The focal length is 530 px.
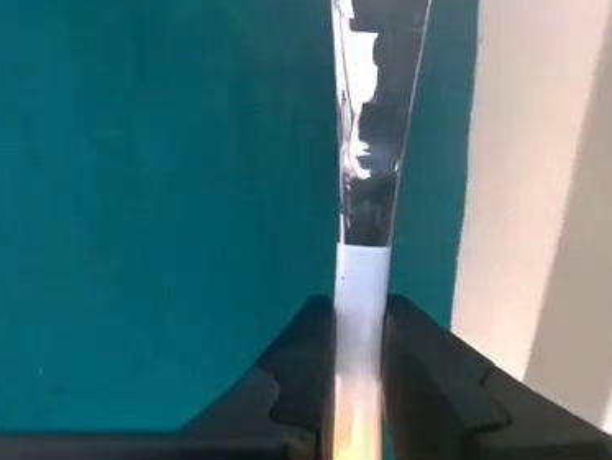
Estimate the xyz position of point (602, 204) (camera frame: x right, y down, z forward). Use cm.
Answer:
(7.0, -0.6, 12.4)

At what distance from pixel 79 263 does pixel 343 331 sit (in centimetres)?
7.3

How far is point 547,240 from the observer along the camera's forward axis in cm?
13.8

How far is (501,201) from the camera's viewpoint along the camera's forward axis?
0.433 feet

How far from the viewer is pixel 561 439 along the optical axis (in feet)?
0.142

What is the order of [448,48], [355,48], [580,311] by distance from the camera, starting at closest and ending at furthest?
[355,48]
[448,48]
[580,311]

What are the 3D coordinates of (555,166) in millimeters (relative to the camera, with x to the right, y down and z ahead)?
(61, -15, 128)

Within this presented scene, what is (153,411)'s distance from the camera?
16.0 centimetres

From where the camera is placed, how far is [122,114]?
118mm

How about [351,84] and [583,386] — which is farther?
[583,386]

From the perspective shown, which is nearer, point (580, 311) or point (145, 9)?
point (145, 9)

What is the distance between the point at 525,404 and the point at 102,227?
0.348 ft

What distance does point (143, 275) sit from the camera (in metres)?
0.137

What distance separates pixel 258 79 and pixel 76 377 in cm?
10.1

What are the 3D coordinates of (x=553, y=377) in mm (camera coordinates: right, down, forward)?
(69, 41, 146)

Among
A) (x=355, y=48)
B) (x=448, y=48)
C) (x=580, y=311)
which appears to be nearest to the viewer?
(x=355, y=48)

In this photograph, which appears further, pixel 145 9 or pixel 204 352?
pixel 204 352

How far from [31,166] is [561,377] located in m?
0.147

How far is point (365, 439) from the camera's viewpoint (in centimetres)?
10.9

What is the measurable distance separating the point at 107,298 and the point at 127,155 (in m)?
0.041

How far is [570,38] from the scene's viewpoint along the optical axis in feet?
0.371

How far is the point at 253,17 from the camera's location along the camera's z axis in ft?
0.358

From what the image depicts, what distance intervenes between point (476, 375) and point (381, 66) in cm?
5.5
